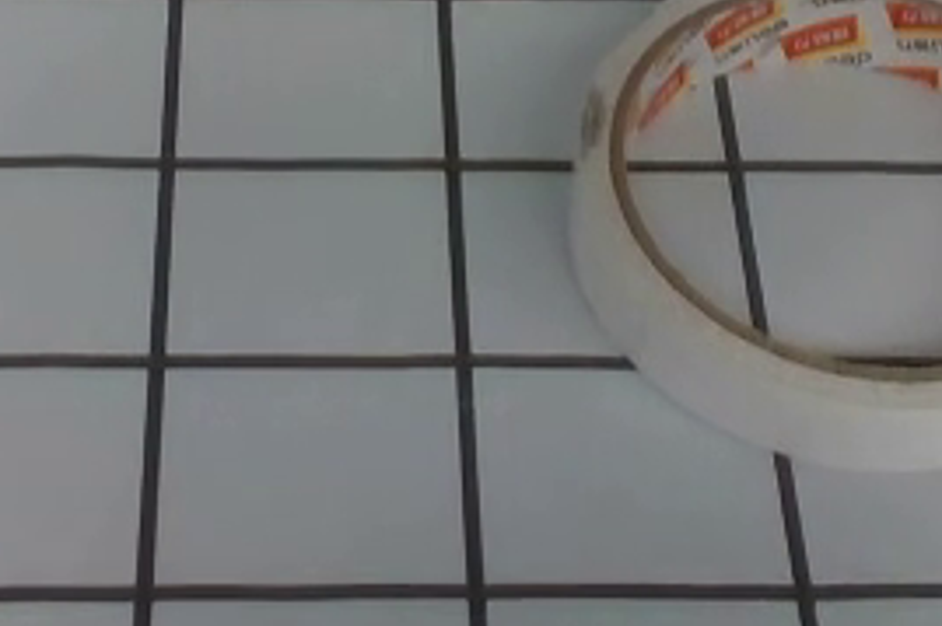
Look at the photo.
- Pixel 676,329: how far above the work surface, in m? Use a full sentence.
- Pixel 676,329 is 0.016 m above the work surface.
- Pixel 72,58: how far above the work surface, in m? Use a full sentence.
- Measured up from the work surface, pixel 72,58 is at 0.000 m.
